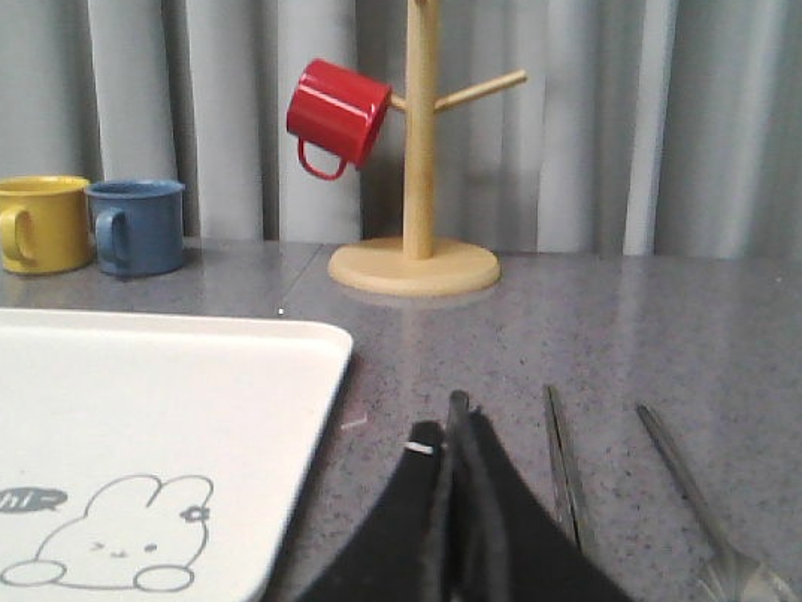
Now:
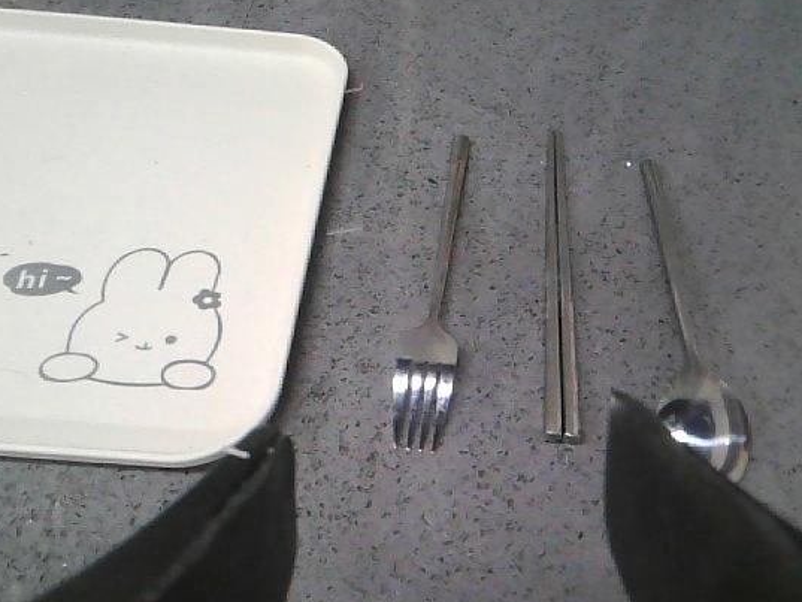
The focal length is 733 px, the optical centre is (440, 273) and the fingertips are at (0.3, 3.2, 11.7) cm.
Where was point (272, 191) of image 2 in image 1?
[273, 431]
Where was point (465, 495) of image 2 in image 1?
out of view
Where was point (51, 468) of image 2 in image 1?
out of view
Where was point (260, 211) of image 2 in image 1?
[260, 445]
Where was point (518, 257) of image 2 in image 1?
[524, 478]
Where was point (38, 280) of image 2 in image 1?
[21, 500]
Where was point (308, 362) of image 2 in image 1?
[298, 569]
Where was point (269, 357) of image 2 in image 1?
[254, 563]
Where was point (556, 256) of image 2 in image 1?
[563, 473]
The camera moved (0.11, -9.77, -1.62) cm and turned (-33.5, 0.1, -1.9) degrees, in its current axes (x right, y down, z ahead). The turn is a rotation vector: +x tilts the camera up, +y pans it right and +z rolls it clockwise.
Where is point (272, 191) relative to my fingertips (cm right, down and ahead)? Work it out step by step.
Same point in image 1: (273, 431)
Lens distortion: small
Corrected for the turn = (273, 431) rotated by (33.5, -0.1, 1.9) degrees = (265, -20)
Shift in y = -20 - 191 = -211 px
Pixels from centre = -20 - 273 = -293 px
Depth = (focal length × move down - pixels from centre × move ahead) / shift = (733 × (-9.77) - (-293) × (-1.62)) / (-211) = (-7161.41 - 474.66) / (-211) = -7636.07 / (-211) = 36.2 cm
Right of the camera = (x - centre x) × depth / focal length = (272 - 440) × 36.2 / 733 = -8.3 cm
Down from the camera = (y - centre y) × depth / focal length = (191 - 273) × 36.2 / 733 = -4.0 cm
From the fingertips = (right, down, depth) - fingertips = (-8.3, -4.0, 36.2) - (0.3, 3.2, 11.7) = (-8.6, -7.2, 24.5) cm
Would closing now pinch that exact spot? no
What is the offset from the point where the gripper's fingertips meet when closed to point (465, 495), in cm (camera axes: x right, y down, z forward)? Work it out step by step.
Same point in image 1: out of view, so can't triangulate
Depth by eye ≈ 27.1 cm
Right of the camera = (x - centre x) × depth / focal length = (465 - 440) × 27.1 / 733 = 0.9 cm
Down from the camera = (y - centre y) × depth / focal length = (495 - 273) × 27.1 / 733 = 8.2 cm
From the fingertips = (right, down, depth) - fingertips = (0.9, 8.2, 27.1) - (0.3, 3.2, 11.7) = (0.6, 5.0, 15.4) cm
Would closing now pinch that exact spot? no
